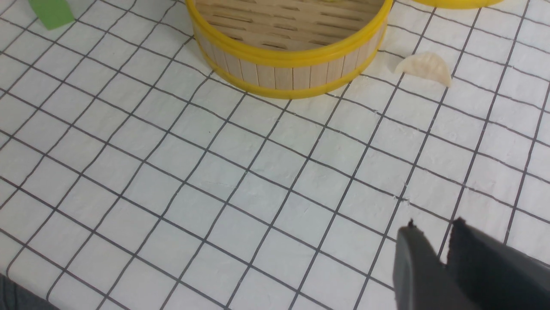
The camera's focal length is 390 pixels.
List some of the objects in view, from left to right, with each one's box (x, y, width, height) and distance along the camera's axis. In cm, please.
yellow round wooden basket: [186, 0, 206, 99]; 41.7 cm
yellow object: [186, 0, 206, 99]; 38.8 cm
white dumpling: [395, 52, 57, 35]; 41.1 cm

